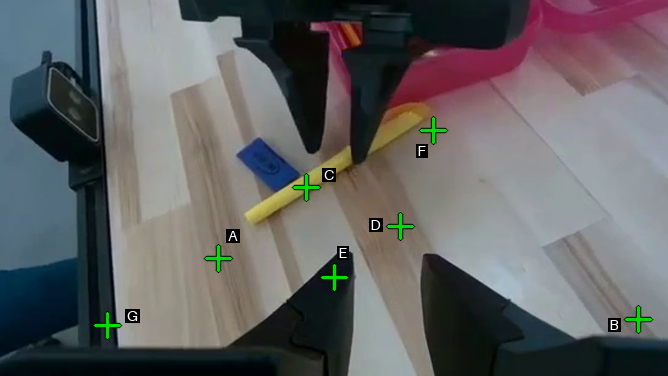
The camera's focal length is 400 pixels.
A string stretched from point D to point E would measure 146 millimeters.
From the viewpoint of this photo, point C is 245 millimeters away.
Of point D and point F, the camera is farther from point F.
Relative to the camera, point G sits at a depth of 221 millimeters.
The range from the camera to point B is 179 millimeters.
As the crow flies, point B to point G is 275 millimeters.
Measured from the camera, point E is 86 millimeters away.
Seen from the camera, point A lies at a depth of 234 millimeters.
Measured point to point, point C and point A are 67 millimeters apart.
